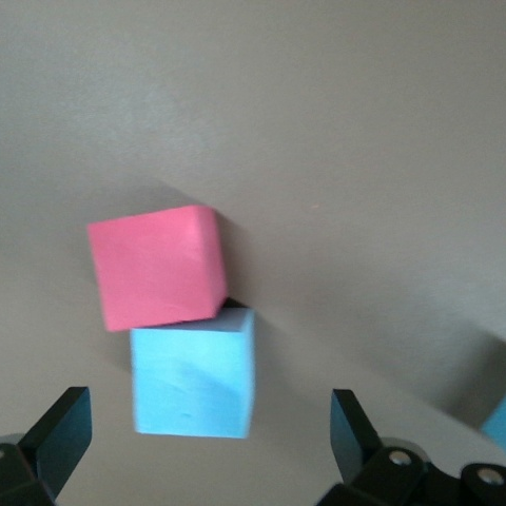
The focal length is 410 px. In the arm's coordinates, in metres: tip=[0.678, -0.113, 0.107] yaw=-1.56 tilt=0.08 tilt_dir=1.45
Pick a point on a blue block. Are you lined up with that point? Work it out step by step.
Blue block: pixel (194, 366)
Spot straight below the gripper: (224, 367)
Offset right in the image ≈ -0.016 m
Offset up in the image ≈ 0.000 m
Image right, in the arm's axes = (cos(yaw), sin(yaw)) = (cos(-1.56), sin(-1.56)) = (0.011, -1.000)
Image up, in the arm's axes = (-sin(yaw), cos(yaw)) = (1.000, 0.011)
Move = offset right × image right + offset up × image up = -0.016 × (0.011, -1.000) + 0.000 × (1.000, 0.011) = (0.000, 0.016) m
Target = tip + move = (0.678, -0.113) + (0.000, 0.016) = (0.678, -0.097) m
Distance to move = √(0.000² + 0.016²) = 0.016 m
Lined up (within 0.02 m)? 0.016 < 0.02, so yes
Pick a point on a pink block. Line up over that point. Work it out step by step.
Pink block: pixel (159, 263)
Spot straight below the gripper: (224, 367)
Offset right in the image ≈ -0.032 m
Offset up in the image ≈ 0.056 m
Image right, in the arm's axes = (cos(yaw), sin(yaw)) = (cos(-1.56), sin(-1.56)) = (0.011, -1.000)
Image up, in the arm's axes = (-sin(yaw), cos(yaw)) = (1.000, 0.011)
Move = offset right × image right + offset up × image up = -0.032 × (0.011, -1.000) + 0.056 × (1.000, 0.011) = (0.056, 0.033) m
Target = tip + move = (0.678, -0.113) + (0.056, 0.033) = (0.734, -0.080) m
Distance to move = √(0.056² + 0.033²) = 0.065 m
Lined up before moving (within 0.02 m)? 0.065 ≥ 0.02, so no
